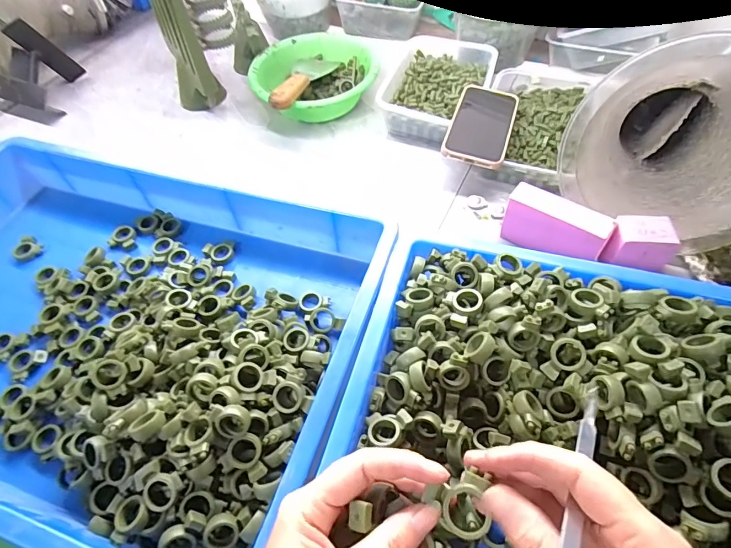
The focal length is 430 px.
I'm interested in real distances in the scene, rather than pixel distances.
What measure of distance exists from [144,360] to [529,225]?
42.9cm

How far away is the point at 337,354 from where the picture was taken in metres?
0.372

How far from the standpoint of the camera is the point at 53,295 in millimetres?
499

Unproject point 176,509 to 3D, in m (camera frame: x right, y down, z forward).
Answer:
(-0.150, 0.188, 0.341)

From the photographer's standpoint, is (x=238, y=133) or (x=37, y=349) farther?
(x=238, y=133)

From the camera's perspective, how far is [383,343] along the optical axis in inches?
15.06

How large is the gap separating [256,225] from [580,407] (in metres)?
0.398

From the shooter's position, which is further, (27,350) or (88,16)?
(88,16)

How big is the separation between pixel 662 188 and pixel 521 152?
0.572 feet

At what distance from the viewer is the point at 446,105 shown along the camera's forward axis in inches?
25.14

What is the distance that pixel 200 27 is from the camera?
23.26 inches

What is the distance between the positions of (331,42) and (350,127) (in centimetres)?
18.3

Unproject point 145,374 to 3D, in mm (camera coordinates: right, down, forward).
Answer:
(-204, 94, 399)

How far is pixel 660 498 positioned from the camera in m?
0.310

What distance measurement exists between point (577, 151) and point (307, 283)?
34.4 cm

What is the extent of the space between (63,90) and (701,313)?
984 millimetres

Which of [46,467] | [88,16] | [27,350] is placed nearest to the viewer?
[46,467]

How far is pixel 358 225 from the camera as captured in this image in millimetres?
475

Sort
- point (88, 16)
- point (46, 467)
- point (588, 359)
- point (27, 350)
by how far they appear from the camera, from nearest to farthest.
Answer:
point (588, 359)
point (46, 467)
point (27, 350)
point (88, 16)

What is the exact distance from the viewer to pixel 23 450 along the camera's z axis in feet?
1.344

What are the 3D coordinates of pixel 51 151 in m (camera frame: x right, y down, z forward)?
(-0.396, -0.155, 0.541)

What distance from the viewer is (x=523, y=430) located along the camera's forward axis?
0.343 metres
